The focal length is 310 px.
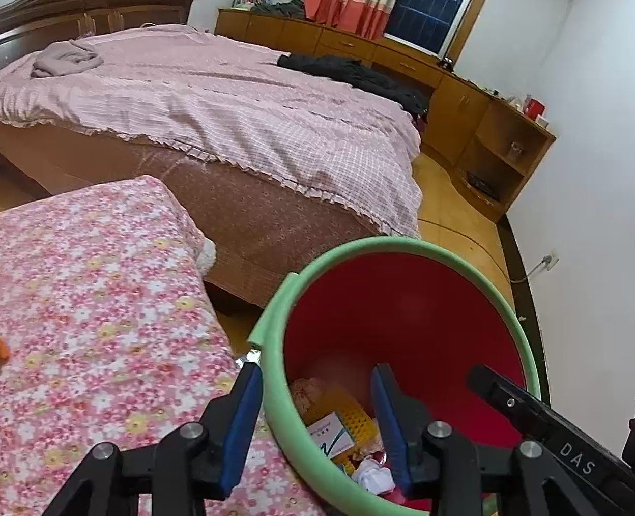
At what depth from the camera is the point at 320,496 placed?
0.137 meters

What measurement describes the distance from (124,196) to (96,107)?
0.667 meters

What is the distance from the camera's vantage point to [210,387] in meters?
0.163

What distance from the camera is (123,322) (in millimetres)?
176

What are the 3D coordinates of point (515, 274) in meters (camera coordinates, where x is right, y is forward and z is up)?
(1.088, 1.478, -0.065)

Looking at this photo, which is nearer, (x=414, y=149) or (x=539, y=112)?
(x=414, y=149)

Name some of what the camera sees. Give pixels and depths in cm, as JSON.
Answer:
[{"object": "tabletop", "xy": [96, 301], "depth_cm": 18.0}]

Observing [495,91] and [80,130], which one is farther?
[495,91]

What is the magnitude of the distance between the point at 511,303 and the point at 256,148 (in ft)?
4.597

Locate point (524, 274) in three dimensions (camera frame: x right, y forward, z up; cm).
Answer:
(109.2, 139.0, -6.0)

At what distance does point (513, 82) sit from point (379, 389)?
3.260 metres

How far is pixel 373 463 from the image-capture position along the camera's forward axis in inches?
12.96

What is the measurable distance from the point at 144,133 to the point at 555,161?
6.707 ft

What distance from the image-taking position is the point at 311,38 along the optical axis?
7.750 feet

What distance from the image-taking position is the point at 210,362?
0.175 m

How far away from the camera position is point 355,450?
0.328m

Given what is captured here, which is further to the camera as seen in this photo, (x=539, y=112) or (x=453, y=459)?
(x=539, y=112)

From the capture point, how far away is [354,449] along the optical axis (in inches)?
12.87
